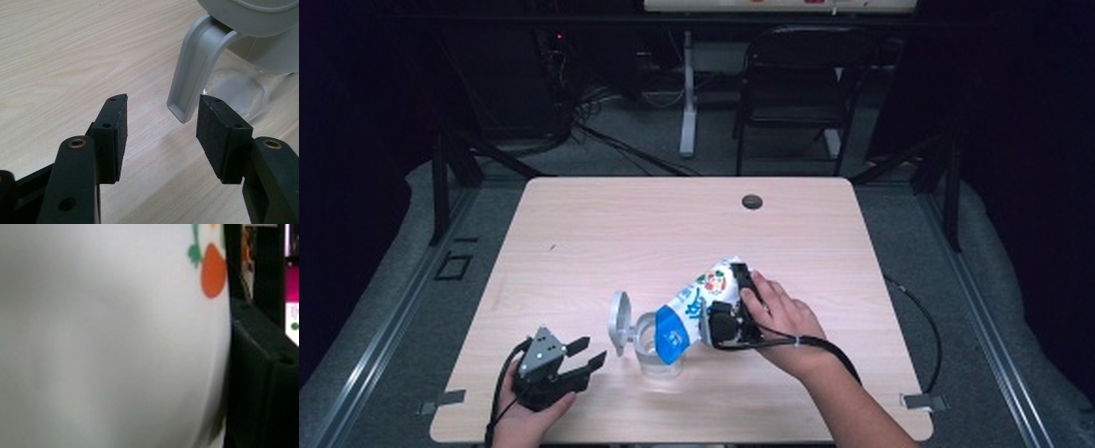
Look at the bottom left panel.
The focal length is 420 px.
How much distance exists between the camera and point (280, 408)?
0.08 meters

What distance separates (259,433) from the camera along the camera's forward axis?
0.08 meters

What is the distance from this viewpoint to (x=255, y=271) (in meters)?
1.68

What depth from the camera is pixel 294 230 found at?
5.245ft

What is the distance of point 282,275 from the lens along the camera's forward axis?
1662 mm

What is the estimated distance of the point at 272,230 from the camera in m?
1.62
